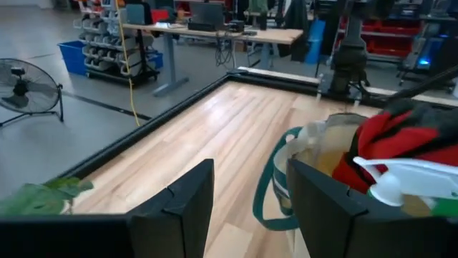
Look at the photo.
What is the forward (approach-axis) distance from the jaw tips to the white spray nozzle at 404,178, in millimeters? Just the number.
71

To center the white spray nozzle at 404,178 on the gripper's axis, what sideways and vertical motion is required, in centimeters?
right by 13.5, then down by 4.8

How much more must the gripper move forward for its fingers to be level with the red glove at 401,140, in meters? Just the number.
0.088

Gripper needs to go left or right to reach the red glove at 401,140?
right

